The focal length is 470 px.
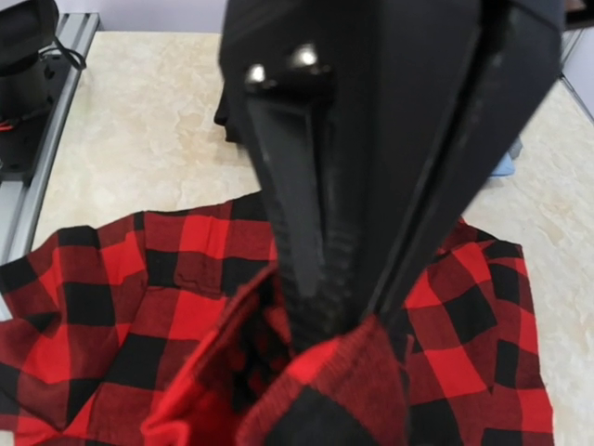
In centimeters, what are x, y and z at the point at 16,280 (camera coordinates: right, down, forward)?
(-21.4, 4.4, 33.4)

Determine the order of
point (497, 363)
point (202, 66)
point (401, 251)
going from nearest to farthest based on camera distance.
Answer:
1. point (401, 251)
2. point (497, 363)
3. point (202, 66)

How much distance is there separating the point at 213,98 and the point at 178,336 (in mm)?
291

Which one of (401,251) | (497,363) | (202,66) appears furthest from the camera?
(202,66)

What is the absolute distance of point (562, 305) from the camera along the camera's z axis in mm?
412

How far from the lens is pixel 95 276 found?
0.339 m

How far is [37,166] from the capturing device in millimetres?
417

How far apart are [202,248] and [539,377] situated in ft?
0.967

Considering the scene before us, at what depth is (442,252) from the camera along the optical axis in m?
0.414

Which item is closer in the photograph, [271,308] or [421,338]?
[271,308]

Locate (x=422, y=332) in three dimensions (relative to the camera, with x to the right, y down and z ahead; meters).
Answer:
(0.101, 0.084, 0.354)

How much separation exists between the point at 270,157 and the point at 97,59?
527 millimetres

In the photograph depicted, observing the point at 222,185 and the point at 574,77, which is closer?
the point at 222,185

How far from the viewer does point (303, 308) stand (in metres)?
0.096

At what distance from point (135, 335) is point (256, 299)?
247mm

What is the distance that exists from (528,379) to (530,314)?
0.062 m

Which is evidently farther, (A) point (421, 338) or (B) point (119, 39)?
(B) point (119, 39)

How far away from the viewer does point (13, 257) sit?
0.356 m

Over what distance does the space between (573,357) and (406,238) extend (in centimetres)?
39.2

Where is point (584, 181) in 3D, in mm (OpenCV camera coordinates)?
(364, -52, 534)

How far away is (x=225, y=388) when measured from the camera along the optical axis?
0.308 feet

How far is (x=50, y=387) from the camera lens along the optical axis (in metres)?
0.272

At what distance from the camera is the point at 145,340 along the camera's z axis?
31.7cm
